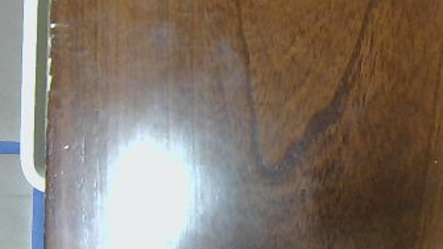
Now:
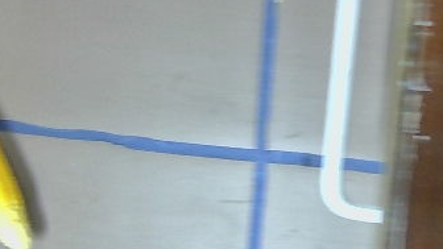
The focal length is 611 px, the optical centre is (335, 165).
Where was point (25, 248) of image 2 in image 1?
out of view
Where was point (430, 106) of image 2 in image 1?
[64, 63]
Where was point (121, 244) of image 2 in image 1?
out of view
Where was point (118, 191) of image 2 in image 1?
out of view
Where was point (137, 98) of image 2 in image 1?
out of view
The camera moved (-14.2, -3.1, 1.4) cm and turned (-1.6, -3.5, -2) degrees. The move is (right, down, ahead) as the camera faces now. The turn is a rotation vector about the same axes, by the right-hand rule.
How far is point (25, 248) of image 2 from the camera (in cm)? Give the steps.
Same point in image 1: out of view, so can't triangulate
Depth: about 47.8 cm
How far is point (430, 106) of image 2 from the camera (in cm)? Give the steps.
Same point in image 1: (64, 63)
Lens distortion: small
Corrected for the turn = (64, 63) rotated by (1.6, 3.5, 2) degrees = (110, 40)
Parallax in x = 110 - 430 = -320 px
Pixels from centre = 110 - 335 = -225 px
Depth = (focal length * move right - pixels from centre * move ahead) / parallax = (611 * (-14.2) - (-225) * 1.4) / (-320) = (-8676.2 - (-315)) / (-320) = -8361.2 / (-320) = 26.1 cm
